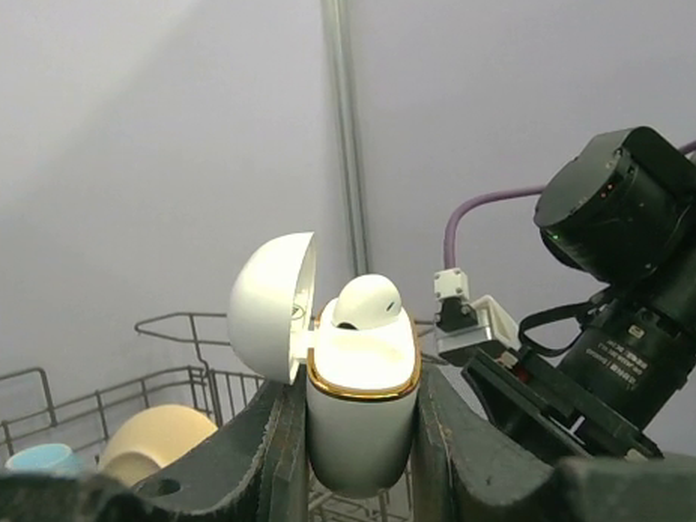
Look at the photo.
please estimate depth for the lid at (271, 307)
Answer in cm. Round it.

11 cm

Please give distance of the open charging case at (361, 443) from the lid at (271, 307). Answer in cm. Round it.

3 cm

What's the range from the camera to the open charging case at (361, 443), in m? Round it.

0.11 m

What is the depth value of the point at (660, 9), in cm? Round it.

71 cm

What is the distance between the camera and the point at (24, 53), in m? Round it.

0.68 m

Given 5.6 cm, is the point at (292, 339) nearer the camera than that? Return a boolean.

false

